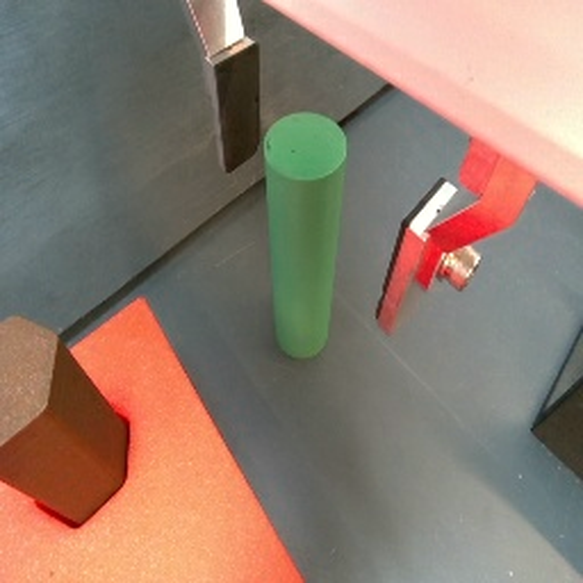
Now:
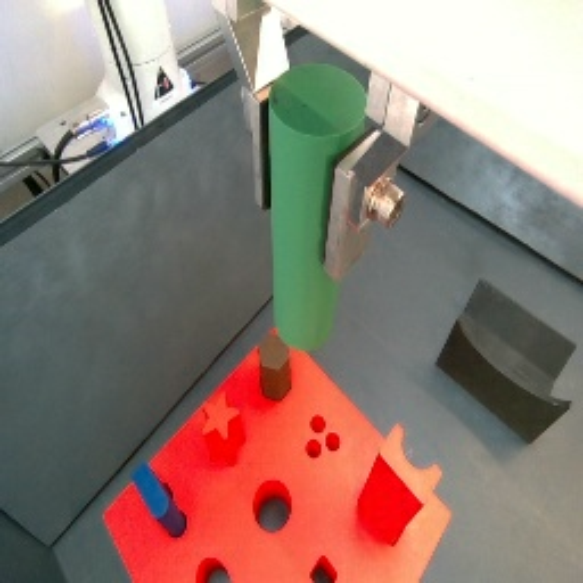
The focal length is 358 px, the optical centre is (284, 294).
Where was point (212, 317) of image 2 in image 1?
[21, 272]
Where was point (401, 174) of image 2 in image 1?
hidden
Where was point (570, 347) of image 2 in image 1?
out of view
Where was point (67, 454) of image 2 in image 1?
out of view
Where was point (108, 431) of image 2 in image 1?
out of view
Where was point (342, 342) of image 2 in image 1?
[313, 356]
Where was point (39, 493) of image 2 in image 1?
out of view
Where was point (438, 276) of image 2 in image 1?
[527, 236]
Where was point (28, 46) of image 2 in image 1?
out of view
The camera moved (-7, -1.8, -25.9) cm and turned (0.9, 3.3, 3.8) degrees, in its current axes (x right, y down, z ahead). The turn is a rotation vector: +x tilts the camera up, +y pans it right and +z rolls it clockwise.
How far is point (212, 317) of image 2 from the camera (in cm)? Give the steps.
In image 1: (21, 272)
Lens distortion: small
With the camera's turn undone = (21, 272) rotated by (-0.9, -3.3, -3.8) degrees = (-13, 296)
Parallax in x = -13 - 212 = -225 px
Pixels from centre = -13 - 284 = -297 px
Depth = (focal length · move right - pixels from centre · move ahead) / parallax = (358 · (-7) - (-297) · (-25.9)) / (-225) = (-2506 - 7692.3) / (-225) = -10198.3 / (-225) = 45.3 cm
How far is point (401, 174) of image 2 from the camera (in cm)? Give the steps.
In image 1: hidden, so can't triangulate
Depth ≈ 62.7 cm
